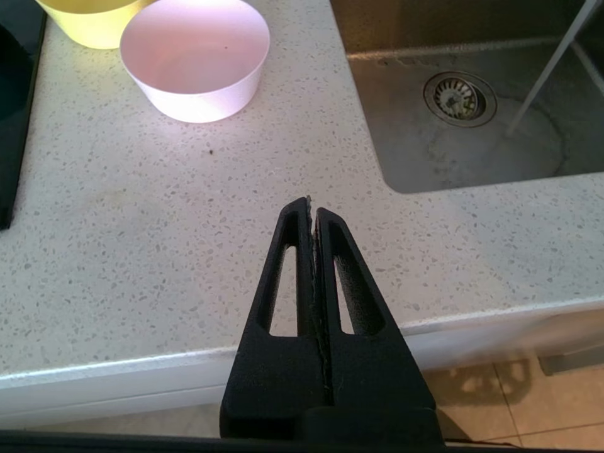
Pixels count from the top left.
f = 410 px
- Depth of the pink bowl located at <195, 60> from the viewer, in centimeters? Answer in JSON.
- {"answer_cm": 37.2}
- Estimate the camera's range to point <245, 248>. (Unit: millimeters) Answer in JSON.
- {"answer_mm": 292}
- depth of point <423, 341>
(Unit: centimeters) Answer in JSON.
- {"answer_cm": 31.5}
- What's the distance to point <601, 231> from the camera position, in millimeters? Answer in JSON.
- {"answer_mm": 318}
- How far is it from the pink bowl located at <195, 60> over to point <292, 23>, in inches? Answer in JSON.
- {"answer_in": 4.1}
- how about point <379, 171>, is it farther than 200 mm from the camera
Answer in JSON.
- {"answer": true}
